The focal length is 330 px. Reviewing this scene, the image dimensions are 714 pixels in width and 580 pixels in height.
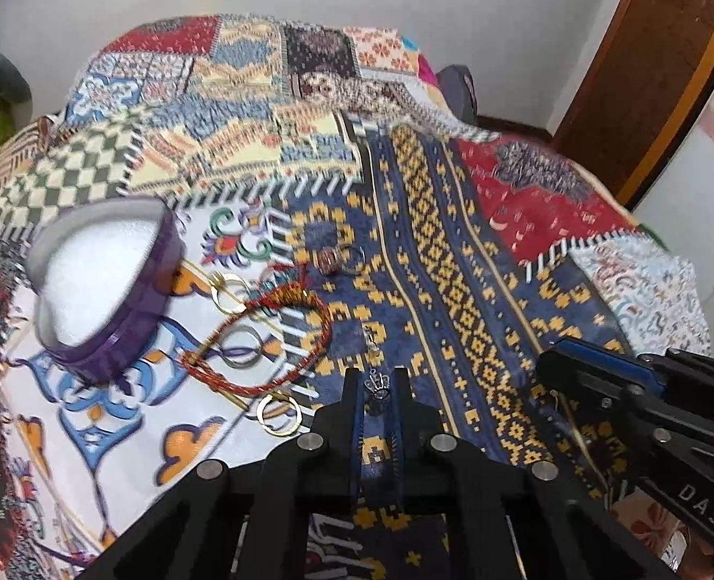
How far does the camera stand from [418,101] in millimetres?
524

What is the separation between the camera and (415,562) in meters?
0.094

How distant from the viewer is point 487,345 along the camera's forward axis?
179 millimetres

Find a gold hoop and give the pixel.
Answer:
[278,414]

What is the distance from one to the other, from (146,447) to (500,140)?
39.2cm

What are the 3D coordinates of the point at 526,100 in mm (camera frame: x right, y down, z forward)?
(1019, -1182, 1575)

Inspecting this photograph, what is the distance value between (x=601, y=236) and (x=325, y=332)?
0.209 m

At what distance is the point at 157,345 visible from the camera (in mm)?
139

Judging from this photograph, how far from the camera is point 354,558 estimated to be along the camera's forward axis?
90 mm

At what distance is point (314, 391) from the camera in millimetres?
142

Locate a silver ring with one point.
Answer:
[242, 348]

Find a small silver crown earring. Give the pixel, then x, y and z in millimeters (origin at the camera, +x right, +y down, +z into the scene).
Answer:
(377, 387), at (9, 44, 144)

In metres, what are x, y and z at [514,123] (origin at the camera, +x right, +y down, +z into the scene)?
(0.986, -1.076, 1.722)

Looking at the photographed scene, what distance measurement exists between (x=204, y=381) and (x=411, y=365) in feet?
0.328

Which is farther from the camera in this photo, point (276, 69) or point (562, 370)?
point (276, 69)

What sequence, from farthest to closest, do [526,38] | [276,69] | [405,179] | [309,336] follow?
1. [526,38]
2. [276,69]
3. [405,179]
4. [309,336]

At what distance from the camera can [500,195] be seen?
249 mm

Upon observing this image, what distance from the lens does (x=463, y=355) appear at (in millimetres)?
166

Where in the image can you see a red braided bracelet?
(319, 305)

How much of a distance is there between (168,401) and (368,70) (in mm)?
642

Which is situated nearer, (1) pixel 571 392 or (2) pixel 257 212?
(1) pixel 571 392
